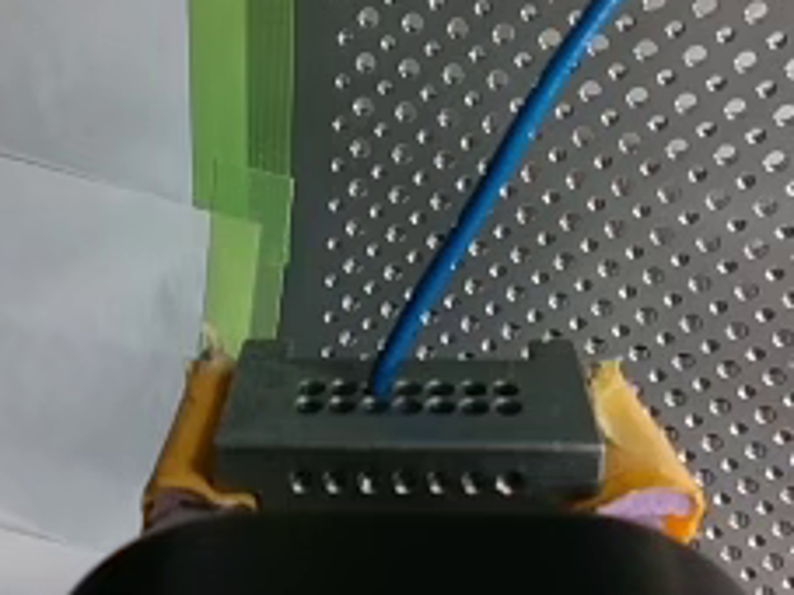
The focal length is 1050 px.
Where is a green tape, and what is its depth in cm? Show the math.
Position in the image: (243, 208)
Edge pixels: (194, 75), (292, 75)
Apparent size = 292 − 194 = 98 px
Physical size ≈ 4.7 cm
Distance from the camera = focal length × physical size / apparent size = 1050 × 4.7 / 98 = 50.4 cm
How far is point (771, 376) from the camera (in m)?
0.487
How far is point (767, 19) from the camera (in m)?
0.425
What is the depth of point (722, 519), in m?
0.518
